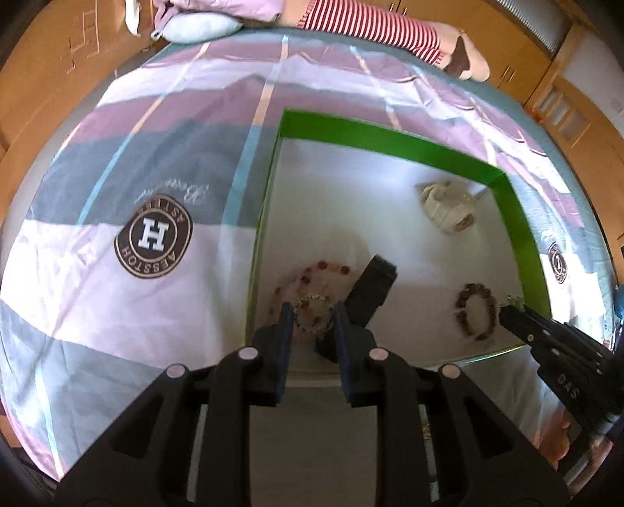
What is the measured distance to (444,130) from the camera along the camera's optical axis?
344 millimetres

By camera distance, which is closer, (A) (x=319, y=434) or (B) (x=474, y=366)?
(A) (x=319, y=434)

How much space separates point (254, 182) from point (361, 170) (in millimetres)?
115

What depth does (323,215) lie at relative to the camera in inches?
9.02

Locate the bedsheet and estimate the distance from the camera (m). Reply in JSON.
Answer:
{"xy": [156, 234], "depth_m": 0.190}

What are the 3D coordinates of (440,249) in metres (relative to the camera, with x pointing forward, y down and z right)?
(0.236, 0.001, 0.140)

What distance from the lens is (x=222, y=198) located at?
0.723 feet

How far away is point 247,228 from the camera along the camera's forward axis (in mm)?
211

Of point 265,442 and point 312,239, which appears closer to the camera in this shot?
point 265,442

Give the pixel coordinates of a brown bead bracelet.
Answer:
(475, 310)

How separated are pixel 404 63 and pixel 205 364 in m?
0.819

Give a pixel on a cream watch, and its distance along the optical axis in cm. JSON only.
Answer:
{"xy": [449, 208], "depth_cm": 22.3}

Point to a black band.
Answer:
[370,288]

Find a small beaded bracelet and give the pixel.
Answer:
(312, 300)

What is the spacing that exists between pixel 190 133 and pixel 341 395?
326 mm

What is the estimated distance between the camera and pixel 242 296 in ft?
0.605

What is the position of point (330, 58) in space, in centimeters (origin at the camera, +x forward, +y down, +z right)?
(43.0, -44.4, 4.2)

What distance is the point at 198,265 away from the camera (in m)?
0.188

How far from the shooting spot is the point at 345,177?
256mm

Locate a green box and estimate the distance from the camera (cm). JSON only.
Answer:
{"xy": [390, 134], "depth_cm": 20.4}

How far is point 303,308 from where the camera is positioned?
0.602ft

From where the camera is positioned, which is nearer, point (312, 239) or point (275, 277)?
point (275, 277)
